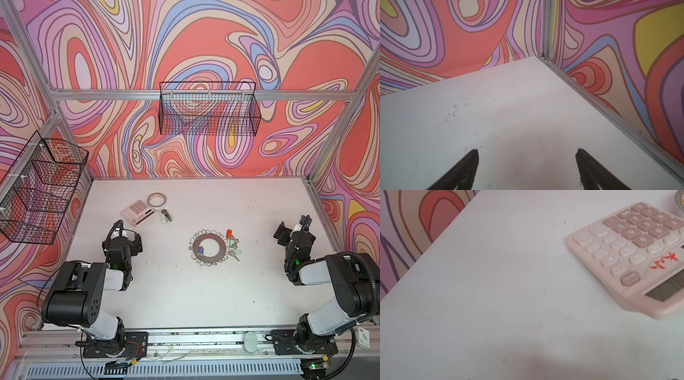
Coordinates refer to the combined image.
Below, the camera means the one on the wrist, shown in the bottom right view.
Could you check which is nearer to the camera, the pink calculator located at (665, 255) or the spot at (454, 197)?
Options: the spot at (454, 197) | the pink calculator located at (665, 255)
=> the pink calculator located at (665, 255)
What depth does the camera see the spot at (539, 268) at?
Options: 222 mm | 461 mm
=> 222 mm
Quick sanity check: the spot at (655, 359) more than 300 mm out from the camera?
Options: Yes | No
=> No
